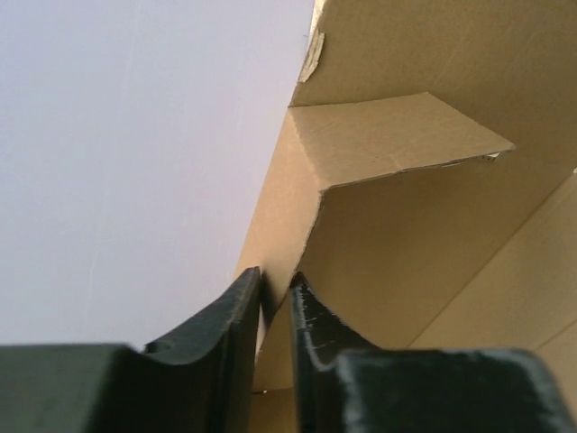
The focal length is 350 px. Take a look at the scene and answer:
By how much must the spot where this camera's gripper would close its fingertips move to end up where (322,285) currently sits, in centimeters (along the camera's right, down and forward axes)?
(2.5, 1.5, 6.1)

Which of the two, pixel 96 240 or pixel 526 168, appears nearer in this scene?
pixel 526 168

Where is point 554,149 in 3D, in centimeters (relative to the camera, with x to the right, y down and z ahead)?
(14.8, -4.0, 19.8)

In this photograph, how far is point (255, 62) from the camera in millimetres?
486

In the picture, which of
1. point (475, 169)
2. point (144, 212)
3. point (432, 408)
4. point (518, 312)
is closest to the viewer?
point (432, 408)

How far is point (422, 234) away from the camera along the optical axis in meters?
0.21

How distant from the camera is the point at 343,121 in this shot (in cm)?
12.9

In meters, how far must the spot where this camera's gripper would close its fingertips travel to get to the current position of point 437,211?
0.11

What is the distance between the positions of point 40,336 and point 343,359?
1.460 ft

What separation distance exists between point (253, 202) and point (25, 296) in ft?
0.93

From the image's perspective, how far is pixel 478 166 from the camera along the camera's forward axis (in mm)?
188

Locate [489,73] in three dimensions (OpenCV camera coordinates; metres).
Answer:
(0.085, -0.064, 0.152)

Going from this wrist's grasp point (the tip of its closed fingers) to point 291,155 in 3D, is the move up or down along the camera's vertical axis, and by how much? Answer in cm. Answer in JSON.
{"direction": "up", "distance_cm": 4.7}

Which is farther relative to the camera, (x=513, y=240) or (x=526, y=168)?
(x=513, y=240)

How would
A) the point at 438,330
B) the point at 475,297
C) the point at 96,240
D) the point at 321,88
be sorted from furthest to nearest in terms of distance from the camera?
the point at 96,240
the point at 438,330
the point at 475,297
the point at 321,88

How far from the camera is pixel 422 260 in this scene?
0.751 ft

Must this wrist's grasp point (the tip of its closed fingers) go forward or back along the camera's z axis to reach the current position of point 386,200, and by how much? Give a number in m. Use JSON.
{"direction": "forward", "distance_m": 0.033}

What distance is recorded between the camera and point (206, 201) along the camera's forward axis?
46.3cm

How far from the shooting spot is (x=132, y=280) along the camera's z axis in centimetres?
41.8

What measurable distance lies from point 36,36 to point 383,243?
389mm

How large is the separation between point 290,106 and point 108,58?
34.4 centimetres

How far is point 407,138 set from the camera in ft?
0.38

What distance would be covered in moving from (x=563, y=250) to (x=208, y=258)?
382 mm

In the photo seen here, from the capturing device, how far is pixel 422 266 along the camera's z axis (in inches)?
9.22

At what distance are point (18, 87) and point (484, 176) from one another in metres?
0.42

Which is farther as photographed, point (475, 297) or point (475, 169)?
point (475, 297)

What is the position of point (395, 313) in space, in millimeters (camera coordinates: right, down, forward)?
(76, 71, 265)
